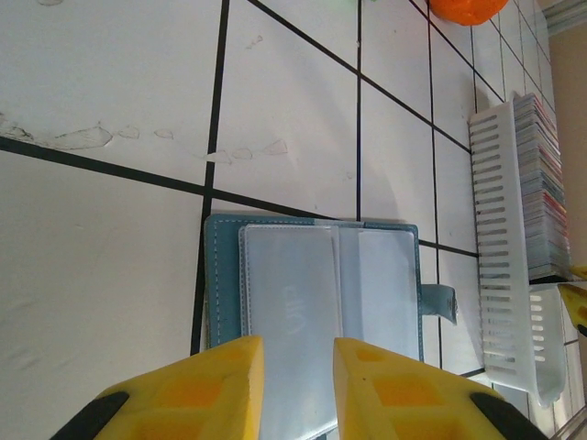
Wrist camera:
How far does the table at (110, 275) lie from the point of view of this shot? -> about 11.8 centimetres
How far does the card holder at (221, 275) lie from the point of view of this shot? -> about 14.3 centimetres
How far does the spot at (280, 332) lie from the point of view of this shot? -> about 15.5 centimetres
How far does the spot at (240, 397) lie from the point of view of this shot? -> about 6.3 centimetres
How far does the spot at (176, 73) lie from the point of view of this shot? -> about 14.3 centimetres
How far does the spot at (54, 258) lie from the point of view of this shot? -> about 10.8 centimetres
distance camera the spot at (69, 104) -> about 11.5 centimetres
